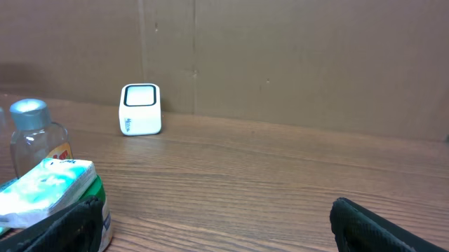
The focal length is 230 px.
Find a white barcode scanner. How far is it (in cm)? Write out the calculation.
Pixel: (139, 108)
Endpoints: (119, 109), (160, 109)
Size in pixels = 160 - 119 = 41 px
Actual size ≈ 8.8 cm
Depth = focal length · actual size / size in pixels = 230 · 8.8 / 41 = 49.4 cm
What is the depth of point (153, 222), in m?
0.307
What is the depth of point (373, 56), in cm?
51.1
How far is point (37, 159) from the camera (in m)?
0.248
